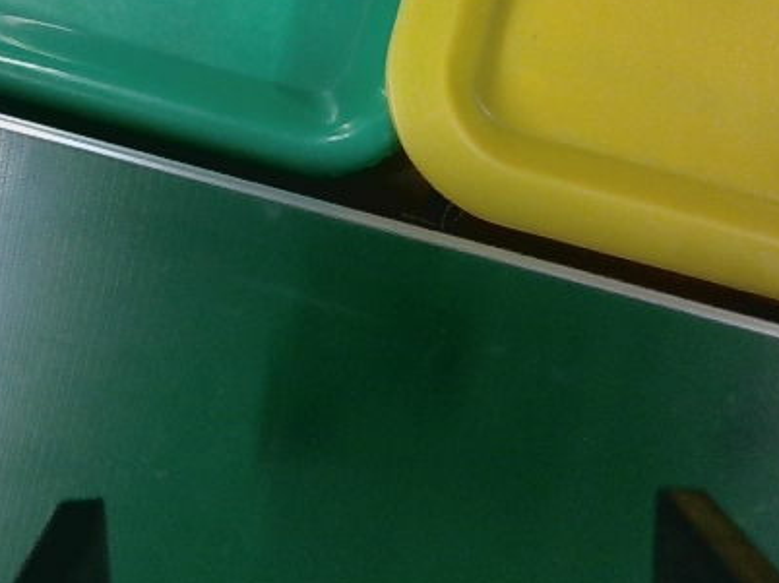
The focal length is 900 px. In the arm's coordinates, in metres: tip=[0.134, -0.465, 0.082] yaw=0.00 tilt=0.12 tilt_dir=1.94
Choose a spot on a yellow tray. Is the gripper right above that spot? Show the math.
Yellow tray: at (659, 45)
Where the gripper would land: (372, 482)
Error right in the image ~ 0.080 m
Error up in the image ~ 0.093 m
Image right, in the arm's axes = (cos(yaw), sin(yaw)) = (cos(0.00), sin(0.00)) = (1.000, 0.000)
Image up, in the arm's axes = (-sin(yaw), cos(yaw)) = (0.000, 1.000)
Move = error right * image right + error up * image up = 0.080 * (1.000, 0.000) + 0.093 * (0.000, 1.000) = (0.080, 0.093) m
New position = tip + move = (0.134, -0.465) + (0.080, 0.093) = (0.214, -0.372) m
Distance to move = sqrt(0.080**2 + 0.093**2) = 0.123 m
Lined up (within 0.02 m)? 0.123 >= 0.02, so no
